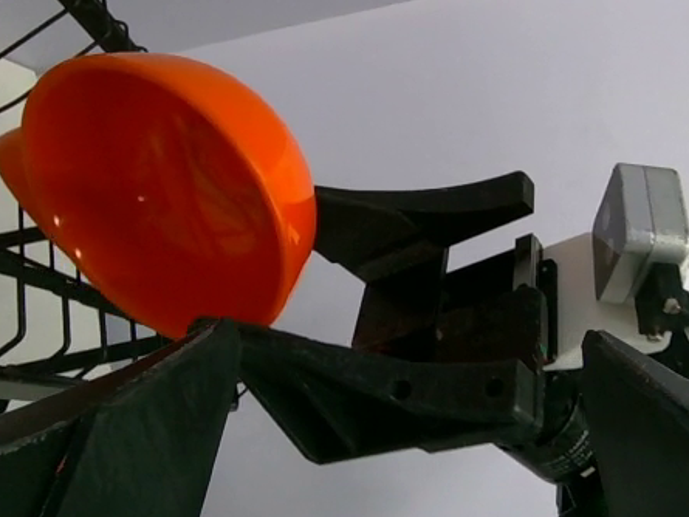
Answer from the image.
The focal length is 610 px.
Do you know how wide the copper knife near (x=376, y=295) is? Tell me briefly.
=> The camera can't see the copper knife from here.
Find the held orange bowl and give the pixel.
=> (x=157, y=209)
